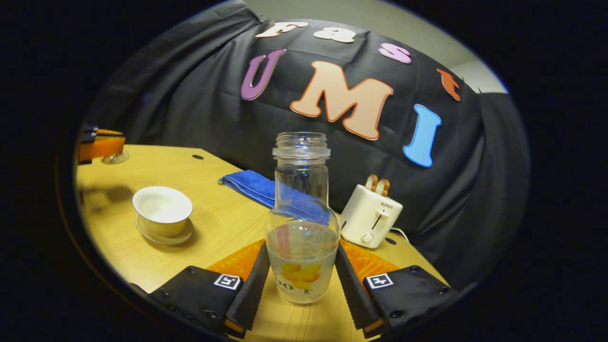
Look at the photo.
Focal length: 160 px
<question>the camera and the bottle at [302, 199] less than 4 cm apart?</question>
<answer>No</answer>
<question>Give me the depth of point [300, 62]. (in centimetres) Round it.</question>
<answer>49 cm</answer>
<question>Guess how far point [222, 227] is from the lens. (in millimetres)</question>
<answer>240 mm</answer>
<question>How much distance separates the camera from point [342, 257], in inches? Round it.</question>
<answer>4 in</answer>
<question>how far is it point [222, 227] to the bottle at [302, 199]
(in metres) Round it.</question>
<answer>0.23 m</answer>
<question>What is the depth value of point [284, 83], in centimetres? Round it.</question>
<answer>52 cm</answer>
